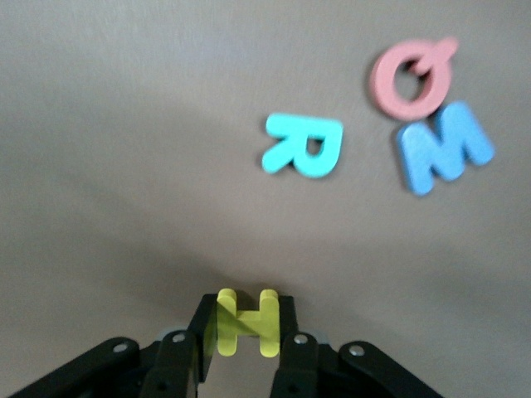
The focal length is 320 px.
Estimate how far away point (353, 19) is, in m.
0.139
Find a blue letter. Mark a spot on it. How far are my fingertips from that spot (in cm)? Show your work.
Where the fingertips would meet: at (247, 324), depth ≈ 16.4 cm
Blue letter: at (428, 153), depth ≈ 14.3 cm
Forward = object depth − fingertip depth = 14.3 − 16.4 = -2.1 cm
Right of the fingertips ≈ 8.2 cm
Down from the fingertips ≈ -8.4 cm
Total distance = √(forward² + right² + down²) = √((-2.1)² + 8.2² + (-8.4)²) = 11.9 cm
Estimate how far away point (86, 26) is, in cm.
13.9
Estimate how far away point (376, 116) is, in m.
0.147
